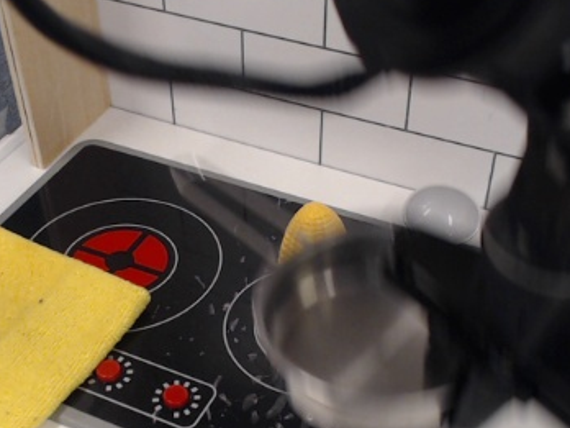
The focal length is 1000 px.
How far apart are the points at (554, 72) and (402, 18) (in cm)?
5.0
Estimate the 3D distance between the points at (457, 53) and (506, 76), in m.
0.04
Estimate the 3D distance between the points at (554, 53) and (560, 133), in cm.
2.0
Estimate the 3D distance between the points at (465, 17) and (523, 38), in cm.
3.1
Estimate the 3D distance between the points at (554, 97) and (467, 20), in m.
0.05
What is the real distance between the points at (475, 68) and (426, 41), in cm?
2.6
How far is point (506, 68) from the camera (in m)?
0.19
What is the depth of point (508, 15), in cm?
15.9
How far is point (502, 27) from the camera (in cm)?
16.0
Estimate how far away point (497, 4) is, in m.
0.16
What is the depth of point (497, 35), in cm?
16.2
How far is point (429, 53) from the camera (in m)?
0.17
